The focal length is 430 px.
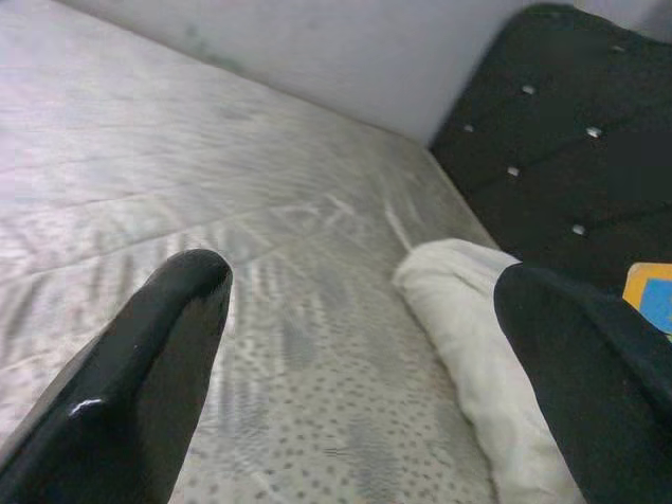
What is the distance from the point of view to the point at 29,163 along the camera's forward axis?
63.0 centimetres

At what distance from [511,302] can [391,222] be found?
36.11 inches

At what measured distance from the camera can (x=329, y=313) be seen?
67.2 cm

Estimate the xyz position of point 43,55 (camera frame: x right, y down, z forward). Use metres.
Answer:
(-0.601, -0.404, 0.877)

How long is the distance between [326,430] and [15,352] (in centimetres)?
34.1

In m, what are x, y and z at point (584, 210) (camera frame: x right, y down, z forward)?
(0.574, -0.097, 0.973)

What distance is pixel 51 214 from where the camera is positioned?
578 mm

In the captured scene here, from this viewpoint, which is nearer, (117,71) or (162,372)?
(162,372)

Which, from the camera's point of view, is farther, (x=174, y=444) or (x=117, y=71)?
(x=117, y=71)

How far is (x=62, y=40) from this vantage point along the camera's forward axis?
95.9 centimetres

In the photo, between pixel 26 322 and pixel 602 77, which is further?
pixel 602 77

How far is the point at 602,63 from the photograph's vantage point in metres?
1.017

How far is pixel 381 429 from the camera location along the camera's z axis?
54.9 cm

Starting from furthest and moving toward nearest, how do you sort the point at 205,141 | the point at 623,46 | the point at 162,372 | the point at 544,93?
the point at 544,93, the point at 623,46, the point at 205,141, the point at 162,372

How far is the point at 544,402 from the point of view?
86 mm

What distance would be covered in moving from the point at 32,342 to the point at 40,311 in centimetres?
4.1

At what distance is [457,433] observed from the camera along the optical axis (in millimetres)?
602

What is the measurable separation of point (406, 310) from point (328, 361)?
229 millimetres

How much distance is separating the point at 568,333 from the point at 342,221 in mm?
837

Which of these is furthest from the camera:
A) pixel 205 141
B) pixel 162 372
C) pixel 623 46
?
pixel 623 46

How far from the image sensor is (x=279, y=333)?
23.45 inches

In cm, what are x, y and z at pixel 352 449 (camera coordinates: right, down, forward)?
(2.0, 23.5, 50.8)

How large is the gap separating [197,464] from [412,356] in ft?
1.227
